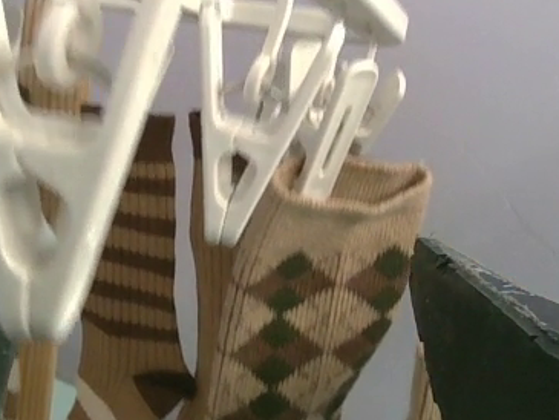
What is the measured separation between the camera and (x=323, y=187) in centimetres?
21.8

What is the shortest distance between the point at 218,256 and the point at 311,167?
0.135 ft

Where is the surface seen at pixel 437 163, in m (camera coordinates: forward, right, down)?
(0.596, 0.138, -0.042)

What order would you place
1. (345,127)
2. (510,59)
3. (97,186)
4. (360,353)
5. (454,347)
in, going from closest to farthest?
(97,186) → (454,347) → (345,127) → (360,353) → (510,59)

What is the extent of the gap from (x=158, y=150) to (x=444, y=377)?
0.241 m

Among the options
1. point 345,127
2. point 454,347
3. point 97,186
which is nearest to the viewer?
point 97,186

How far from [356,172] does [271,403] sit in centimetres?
8.5

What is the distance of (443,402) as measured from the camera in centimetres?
13.3

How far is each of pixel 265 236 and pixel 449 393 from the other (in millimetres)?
84

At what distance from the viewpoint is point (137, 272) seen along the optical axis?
36.3 centimetres

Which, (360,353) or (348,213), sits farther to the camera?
(360,353)

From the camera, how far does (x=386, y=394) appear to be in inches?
26.45

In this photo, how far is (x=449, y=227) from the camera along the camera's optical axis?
610 mm

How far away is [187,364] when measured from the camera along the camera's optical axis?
39.0 cm

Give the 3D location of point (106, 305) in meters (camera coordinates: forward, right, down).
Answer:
(0.380, -0.102, 0.056)

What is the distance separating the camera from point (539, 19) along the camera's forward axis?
1.769 feet

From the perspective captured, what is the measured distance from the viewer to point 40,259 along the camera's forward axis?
0.079 meters

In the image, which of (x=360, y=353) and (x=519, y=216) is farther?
(x=519, y=216)

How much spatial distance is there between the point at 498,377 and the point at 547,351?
0.70 inches

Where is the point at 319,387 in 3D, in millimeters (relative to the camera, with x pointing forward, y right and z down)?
(239, 13, 63)

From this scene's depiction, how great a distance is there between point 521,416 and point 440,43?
0.506m

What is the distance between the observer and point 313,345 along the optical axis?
0.232 meters

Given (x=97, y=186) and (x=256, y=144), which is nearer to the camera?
(x=97, y=186)
